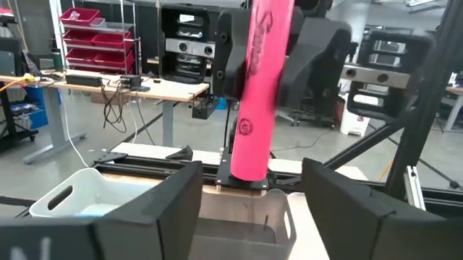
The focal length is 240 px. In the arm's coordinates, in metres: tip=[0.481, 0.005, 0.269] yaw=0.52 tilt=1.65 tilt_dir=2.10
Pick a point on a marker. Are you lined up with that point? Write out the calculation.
Marker: pixel (262, 87)
Going straight down, the gripper lands at: (255, 172)
Gap right in the picture ~ -0.002 m
Gap up in the picture ~ -0.002 m
Picture right, in the arm's axes = (cos(yaw), sin(yaw)) = (cos(0.52), sin(0.52)) = (0.868, 0.497)
Picture up, in the arm's axes = (-sin(yaw), cos(yaw)) = (-0.497, 0.868)
Move = gap right * picture right + gap up * picture up = -0.002 * (0.868, 0.497) + (-0.002) * (-0.497, 0.868) = (-0.001, -0.003) m
New position = tip + move = (0.481, 0.005) + (-0.001, -0.003) = (0.480, 0.002) m
Length of the move = sqrt((-0.001)**2 + (-0.003)**2) = 0.003 m
Lined up (within 0.02 m)? 0.003 < 0.02, so yes
